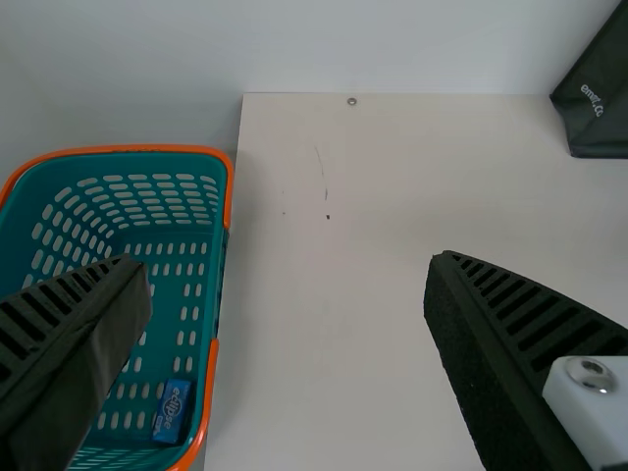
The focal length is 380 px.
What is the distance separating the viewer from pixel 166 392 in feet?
1.680

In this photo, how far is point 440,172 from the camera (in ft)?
1.753

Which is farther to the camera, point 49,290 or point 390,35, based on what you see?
point 390,35

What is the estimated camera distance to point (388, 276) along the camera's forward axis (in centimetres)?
46.4

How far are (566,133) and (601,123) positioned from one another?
5.4cm

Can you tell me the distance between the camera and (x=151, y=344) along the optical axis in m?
0.561

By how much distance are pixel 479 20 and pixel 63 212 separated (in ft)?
2.020

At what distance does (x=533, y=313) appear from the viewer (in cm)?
8.4

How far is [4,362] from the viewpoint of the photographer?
0.234 feet

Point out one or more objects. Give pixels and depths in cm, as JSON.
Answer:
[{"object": "blue box", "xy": [172, 410], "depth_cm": 50.0}]

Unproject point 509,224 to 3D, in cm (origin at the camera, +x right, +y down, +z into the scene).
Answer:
(25.5, -0.7, 49.6)

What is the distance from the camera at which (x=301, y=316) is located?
1.449 feet

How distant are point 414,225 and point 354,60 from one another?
25.7 centimetres

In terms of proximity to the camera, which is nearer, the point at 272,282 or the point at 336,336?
the point at 336,336

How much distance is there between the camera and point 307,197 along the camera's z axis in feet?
1.694

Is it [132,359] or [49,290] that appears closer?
[49,290]

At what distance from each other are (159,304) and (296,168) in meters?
0.300

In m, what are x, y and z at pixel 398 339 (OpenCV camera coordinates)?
(0.095, 0.123, 0.429)
